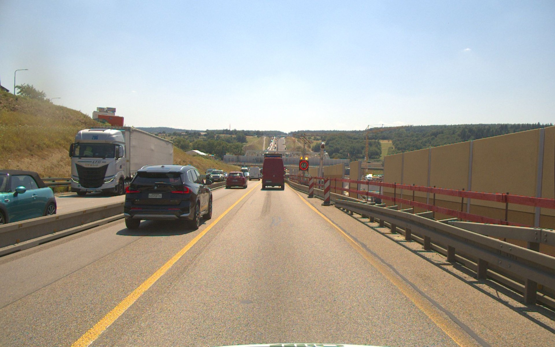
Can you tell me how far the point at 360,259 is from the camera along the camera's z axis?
818cm

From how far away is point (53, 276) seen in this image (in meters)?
6.70

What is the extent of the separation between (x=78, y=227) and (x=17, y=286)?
5516mm

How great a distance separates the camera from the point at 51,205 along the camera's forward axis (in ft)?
39.7

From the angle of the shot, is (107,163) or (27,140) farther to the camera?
(27,140)

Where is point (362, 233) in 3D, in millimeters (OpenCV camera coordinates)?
(2026, 1500, 11672)

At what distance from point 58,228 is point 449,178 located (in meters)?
16.8

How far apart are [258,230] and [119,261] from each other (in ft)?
15.6

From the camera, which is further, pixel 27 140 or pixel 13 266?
pixel 27 140

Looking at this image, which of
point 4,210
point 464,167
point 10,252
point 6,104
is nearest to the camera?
point 10,252

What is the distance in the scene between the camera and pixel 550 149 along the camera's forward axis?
1367 cm

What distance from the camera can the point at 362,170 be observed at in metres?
44.2

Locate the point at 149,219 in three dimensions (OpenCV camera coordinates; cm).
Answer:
(-307, 108, 1080)

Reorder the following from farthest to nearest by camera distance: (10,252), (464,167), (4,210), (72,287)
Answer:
(464,167)
(4,210)
(10,252)
(72,287)

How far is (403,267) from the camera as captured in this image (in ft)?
24.9

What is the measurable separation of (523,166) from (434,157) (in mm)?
8473

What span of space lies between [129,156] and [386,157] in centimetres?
1765

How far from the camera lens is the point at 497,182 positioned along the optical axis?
1686 centimetres

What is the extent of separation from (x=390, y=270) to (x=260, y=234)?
446 cm

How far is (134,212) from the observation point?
10777 mm

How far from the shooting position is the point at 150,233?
11.3 metres

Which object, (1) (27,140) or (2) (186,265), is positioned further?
(1) (27,140)

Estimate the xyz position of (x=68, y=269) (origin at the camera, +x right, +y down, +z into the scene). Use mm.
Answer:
(-3251, 1437, 7111)
